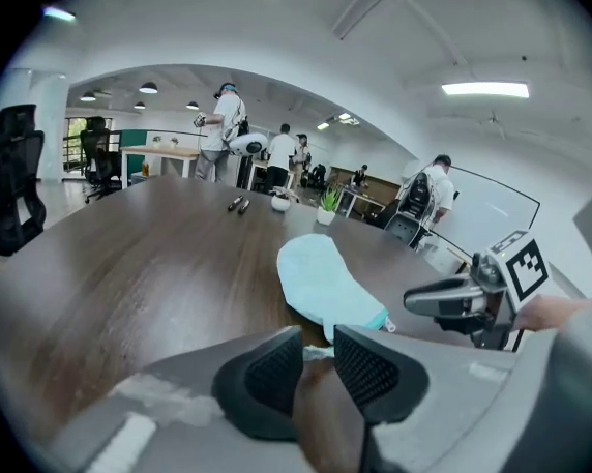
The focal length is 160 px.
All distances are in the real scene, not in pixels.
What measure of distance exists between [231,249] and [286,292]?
132mm

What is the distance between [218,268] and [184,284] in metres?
0.054

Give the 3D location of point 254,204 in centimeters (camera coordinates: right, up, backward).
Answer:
(-14.2, 10.8, -52.1)

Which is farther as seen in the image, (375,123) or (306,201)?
(306,201)

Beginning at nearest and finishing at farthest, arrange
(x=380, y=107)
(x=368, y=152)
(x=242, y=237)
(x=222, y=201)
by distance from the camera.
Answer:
1. (x=242, y=237)
2. (x=222, y=201)
3. (x=380, y=107)
4. (x=368, y=152)

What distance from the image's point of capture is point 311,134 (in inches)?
188.81

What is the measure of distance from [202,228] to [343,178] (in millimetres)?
5049

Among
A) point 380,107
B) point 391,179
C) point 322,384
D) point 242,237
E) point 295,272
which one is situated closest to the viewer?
point 322,384

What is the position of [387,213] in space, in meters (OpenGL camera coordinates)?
(1.876, 0.496, -2.890)

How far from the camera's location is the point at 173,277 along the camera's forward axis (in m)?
0.177

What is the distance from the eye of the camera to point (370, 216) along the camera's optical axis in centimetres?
337.7

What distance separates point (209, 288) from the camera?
0.184 metres

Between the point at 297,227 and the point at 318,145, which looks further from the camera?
the point at 318,145

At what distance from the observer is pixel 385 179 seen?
341.1 cm

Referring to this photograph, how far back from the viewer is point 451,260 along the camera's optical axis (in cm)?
186.8

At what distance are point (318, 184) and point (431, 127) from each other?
3.560 meters

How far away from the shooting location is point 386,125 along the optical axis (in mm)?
2258

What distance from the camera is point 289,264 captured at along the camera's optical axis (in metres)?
0.219

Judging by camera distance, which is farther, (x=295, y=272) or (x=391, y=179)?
(x=391, y=179)

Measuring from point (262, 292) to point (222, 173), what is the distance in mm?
2172

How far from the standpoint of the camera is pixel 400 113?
2.145 m

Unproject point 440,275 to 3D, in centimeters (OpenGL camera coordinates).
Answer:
(56.2, -14.8, -45.1)

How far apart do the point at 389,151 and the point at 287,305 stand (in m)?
4.553
